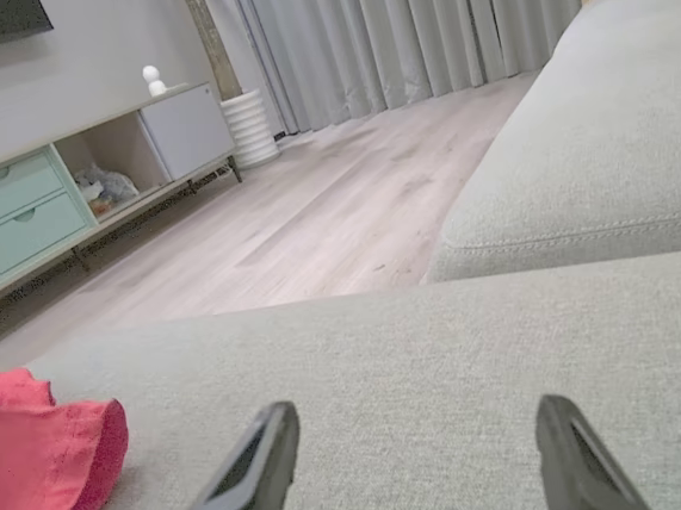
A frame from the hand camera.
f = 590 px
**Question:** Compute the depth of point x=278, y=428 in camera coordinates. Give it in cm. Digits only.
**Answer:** 9.5

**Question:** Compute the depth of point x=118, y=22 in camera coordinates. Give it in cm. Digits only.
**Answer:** 310.1

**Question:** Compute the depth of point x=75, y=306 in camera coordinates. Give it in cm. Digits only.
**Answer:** 209.0

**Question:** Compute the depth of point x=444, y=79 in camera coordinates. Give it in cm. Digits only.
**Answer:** 360.3

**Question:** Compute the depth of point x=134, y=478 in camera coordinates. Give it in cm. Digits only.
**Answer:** 26.8

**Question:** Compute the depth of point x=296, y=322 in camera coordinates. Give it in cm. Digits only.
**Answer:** 39.4

